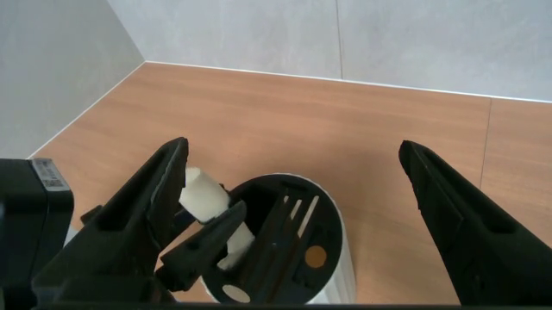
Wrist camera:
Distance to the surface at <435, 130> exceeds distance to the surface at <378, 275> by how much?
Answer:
15.1 cm.
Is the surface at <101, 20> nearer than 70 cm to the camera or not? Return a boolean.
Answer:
False
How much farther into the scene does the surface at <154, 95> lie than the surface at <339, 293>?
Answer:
72.4 cm.
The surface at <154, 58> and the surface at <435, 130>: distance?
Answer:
98.8 cm.
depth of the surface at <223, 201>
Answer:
27.7 cm.
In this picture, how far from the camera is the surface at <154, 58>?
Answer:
107.9 cm.
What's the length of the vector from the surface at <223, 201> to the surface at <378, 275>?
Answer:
29.3 cm.
